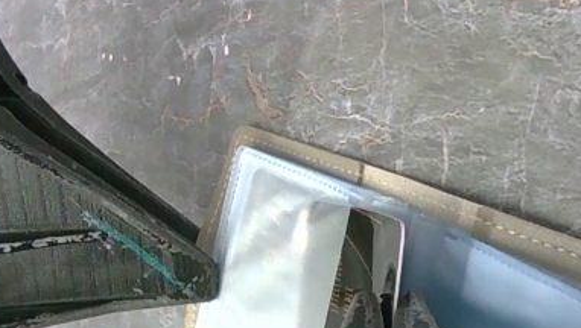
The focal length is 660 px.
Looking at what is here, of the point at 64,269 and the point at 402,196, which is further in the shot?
the point at 64,269

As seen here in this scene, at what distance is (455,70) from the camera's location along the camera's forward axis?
0.515ft

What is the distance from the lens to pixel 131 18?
29.4cm

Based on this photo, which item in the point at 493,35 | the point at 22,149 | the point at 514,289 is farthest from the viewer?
the point at 22,149

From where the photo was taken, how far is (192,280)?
0.195m

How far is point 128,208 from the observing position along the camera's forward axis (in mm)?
189

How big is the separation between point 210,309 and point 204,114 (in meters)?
0.072

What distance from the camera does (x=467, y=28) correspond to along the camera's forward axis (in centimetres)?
15.5

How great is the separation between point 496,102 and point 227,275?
3.81 inches

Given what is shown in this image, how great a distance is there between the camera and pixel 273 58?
0.214m

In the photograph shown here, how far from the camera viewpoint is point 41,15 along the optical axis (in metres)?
0.375

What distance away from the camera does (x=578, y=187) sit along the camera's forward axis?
5.04 inches

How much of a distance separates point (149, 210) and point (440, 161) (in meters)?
0.096

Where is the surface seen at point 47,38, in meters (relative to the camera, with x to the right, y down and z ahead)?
(-0.121, -0.063, 0.367)

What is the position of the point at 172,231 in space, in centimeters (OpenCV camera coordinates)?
(-3.3, 2.0, 19.7)

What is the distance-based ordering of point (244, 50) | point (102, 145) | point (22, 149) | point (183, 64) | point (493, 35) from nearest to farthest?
1. point (493, 35)
2. point (22, 149)
3. point (244, 50)
4. point (183, 64)
5. point (102, 145)

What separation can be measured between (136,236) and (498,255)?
10.3 cm

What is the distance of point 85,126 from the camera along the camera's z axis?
0.320 metres

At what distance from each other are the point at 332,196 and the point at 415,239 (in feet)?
0.107

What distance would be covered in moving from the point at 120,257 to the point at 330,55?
0.269 feet

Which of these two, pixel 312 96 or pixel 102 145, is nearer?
pixel 312 96

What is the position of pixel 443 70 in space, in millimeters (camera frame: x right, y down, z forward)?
(38, -23, 160)

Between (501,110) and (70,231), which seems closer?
(501,110)
